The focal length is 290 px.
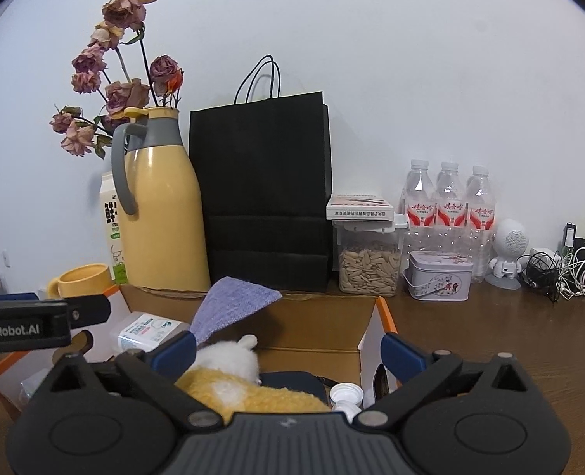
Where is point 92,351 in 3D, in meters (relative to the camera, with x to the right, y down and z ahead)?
(-0.228, 0.123, 0.250)

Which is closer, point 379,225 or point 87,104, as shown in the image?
point 379,225

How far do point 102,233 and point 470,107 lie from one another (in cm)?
97.4

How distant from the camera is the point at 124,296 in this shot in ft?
1.081

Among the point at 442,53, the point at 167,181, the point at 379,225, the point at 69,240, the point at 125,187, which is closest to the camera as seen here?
the point at 125,187

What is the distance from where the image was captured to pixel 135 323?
28.0 centimetres

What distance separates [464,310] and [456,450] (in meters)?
0.420

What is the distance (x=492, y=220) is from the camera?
1.455 feet

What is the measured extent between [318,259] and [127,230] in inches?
11.81

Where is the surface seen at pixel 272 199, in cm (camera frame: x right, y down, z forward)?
(-3.3, -6.3, 47.1)

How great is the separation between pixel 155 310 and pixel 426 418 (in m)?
0.343

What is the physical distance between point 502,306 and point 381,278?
22.1 centimetres

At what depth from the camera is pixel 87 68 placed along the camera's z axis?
348 mm

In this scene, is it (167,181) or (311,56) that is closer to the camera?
(167,181)

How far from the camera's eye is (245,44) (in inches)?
20.50

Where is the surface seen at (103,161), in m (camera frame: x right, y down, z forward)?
(-0.524, -0.226, 0.663)

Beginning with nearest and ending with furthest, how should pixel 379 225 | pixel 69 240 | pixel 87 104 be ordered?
pixel 379 225 < pixel 87 104 < pixel 69 240

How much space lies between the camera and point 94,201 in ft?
2.291

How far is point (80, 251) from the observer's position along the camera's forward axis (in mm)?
758

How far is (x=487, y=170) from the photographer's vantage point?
0.446m

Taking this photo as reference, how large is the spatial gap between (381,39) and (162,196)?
50.5 cm

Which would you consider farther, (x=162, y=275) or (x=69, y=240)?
(x=69, y=240)

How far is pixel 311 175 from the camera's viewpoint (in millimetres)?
440
